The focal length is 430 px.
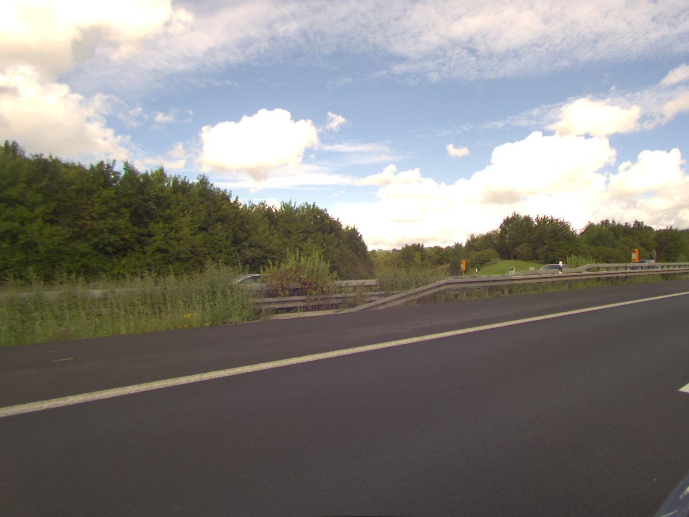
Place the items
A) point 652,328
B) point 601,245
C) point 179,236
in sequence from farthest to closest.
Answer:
point 601,245 → point 179,236 → point 652,328

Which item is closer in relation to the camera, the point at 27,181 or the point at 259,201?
the point at 27,181

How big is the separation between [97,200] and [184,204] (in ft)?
27.2

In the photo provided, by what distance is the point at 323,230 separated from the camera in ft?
209

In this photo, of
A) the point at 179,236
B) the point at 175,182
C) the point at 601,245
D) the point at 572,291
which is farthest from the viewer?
the point at 601,245

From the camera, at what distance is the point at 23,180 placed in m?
35.8

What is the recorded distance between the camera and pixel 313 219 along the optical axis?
60.7 meters

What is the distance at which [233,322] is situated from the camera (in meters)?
9.16

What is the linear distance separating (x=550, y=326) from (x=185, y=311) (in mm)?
7856

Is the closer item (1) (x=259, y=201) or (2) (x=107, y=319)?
(2) (x=107, y=319)

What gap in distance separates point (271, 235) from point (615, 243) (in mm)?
62620

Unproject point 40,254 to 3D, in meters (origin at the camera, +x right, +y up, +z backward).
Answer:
(-24.16, 0.34, -35.21)

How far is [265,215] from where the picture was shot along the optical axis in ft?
190

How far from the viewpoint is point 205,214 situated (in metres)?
47.9

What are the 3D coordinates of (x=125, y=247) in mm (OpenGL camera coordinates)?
(-20373, 1025, -40733)

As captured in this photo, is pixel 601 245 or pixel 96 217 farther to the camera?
pixel 601 245

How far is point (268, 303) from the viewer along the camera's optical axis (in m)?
12.4

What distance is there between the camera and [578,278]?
20355mm

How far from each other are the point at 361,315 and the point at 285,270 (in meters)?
3.49

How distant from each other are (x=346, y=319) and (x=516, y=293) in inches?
389

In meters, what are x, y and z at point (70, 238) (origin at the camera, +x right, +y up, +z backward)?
(-24.15, 1.73, -38.93)

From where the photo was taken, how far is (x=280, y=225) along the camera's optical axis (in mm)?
62966

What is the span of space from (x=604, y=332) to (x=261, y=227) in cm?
4530
